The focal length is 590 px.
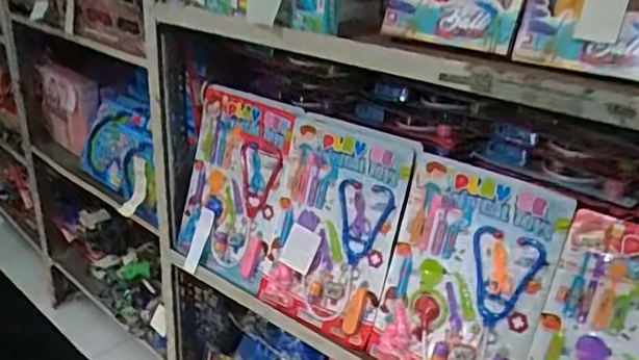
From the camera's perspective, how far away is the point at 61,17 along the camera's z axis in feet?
6.37

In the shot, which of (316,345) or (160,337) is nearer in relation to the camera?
(316,345)

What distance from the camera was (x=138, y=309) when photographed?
6.409 feet

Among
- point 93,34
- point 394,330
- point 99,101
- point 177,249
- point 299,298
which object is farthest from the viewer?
point 99,101

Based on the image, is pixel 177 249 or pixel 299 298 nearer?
pixel 299 298

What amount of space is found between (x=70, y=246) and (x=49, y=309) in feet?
0.95

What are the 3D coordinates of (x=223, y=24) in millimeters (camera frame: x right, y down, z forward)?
(-201, -325, 1237)

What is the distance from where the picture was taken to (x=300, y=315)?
1.26 m

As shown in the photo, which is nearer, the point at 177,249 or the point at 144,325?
the point at 177,249

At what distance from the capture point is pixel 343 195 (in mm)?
1216

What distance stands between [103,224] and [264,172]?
1.31m

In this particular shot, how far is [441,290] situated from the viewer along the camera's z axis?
1.06 m

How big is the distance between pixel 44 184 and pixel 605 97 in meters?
2.49

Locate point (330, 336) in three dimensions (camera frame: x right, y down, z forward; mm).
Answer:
(22, 317, 1195)

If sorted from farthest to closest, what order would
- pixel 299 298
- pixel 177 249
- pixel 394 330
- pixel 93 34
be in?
pixel 93 34 → pixel 177 249 → pixel 299 298 → pixel 394 330

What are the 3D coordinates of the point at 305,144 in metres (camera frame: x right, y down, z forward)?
(-0.031, -0.079, 1.309)

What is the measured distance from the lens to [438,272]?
108.3cm

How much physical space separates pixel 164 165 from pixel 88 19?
1.908 feet

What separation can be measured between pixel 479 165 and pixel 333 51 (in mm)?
328

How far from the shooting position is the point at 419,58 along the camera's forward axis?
0.93 m

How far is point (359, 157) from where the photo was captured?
4.027ft

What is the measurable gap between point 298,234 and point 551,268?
54.5cm

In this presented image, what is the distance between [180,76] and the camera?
5.172 feet
